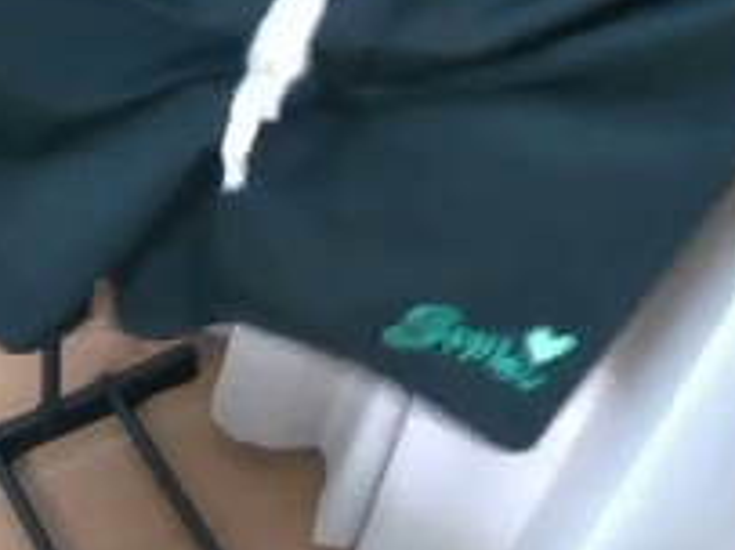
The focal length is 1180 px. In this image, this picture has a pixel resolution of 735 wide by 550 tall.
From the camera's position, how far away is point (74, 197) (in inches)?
22.61

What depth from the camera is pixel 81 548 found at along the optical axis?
1331 millimetres

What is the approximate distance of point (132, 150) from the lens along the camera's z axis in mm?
561

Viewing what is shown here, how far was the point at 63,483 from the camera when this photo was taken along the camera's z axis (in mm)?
1381

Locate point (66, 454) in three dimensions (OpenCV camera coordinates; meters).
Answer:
(-0.374, 0.221, 1.408)

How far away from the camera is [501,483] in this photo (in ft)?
3.768

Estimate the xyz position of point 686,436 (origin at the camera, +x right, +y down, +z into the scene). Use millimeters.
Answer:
(228, 117, 871)

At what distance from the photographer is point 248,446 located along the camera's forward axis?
4.812ft

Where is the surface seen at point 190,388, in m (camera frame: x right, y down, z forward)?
(-0.236, 0.149, 1.504)

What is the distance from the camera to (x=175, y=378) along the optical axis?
1.503 meters

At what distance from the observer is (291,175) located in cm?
60.2

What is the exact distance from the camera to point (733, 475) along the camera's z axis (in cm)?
88.8
